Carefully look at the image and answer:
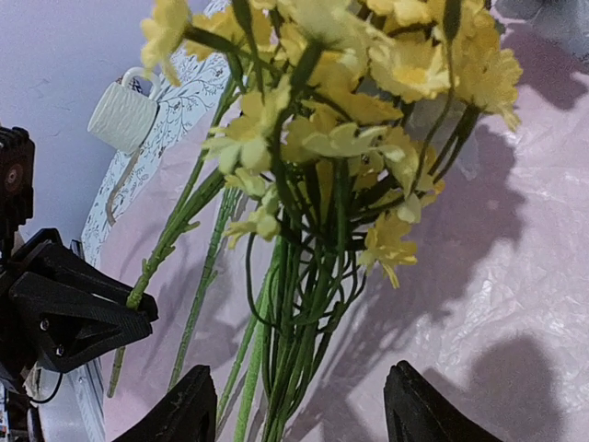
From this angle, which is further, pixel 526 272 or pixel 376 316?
pixel 376 316

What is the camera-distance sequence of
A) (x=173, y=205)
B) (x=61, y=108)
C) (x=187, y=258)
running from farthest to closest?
(x=61, y=108)
(x=173, y=205)
(x=187, y=258)

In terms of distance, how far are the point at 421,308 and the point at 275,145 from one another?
0.112 metres

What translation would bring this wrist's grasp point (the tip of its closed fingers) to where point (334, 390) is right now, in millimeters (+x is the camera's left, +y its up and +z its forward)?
(-19, -37, 54)

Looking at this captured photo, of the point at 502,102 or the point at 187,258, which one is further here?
the point at 187,258

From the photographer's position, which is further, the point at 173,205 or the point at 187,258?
the point at 173,205

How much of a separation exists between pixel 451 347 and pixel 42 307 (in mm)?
199

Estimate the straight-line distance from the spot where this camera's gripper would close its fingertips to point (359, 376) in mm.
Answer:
63

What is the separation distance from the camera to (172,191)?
0.319m

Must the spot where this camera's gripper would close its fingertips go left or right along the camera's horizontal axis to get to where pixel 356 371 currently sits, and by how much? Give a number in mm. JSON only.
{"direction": "right", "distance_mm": 29}

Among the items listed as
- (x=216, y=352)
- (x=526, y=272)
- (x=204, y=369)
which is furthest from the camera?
(x=216, y=352)

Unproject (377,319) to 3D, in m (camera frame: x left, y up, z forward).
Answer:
(-0.041, -0.049, 0.147)

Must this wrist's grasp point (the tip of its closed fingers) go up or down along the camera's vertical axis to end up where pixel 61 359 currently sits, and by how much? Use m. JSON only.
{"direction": "down", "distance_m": 0.030}

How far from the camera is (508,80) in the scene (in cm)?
6.4

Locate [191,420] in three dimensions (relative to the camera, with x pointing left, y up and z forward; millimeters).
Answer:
(29, -56, 72)

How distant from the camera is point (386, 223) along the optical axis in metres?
0.075

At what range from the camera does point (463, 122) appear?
6.9cm

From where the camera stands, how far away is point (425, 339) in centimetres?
12.8

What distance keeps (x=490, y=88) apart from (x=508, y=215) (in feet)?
0.268

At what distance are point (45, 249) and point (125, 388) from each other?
0.713 ft

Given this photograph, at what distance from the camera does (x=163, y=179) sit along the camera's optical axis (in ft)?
1.135

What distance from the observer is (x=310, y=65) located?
0.177 feet

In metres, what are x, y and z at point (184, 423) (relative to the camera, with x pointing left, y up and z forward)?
(0.029, -0.053, 0.066)

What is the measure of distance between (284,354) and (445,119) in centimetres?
9.5

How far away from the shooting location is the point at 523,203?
0.119m

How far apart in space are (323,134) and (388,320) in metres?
0.112

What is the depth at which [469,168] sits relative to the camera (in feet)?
0.455
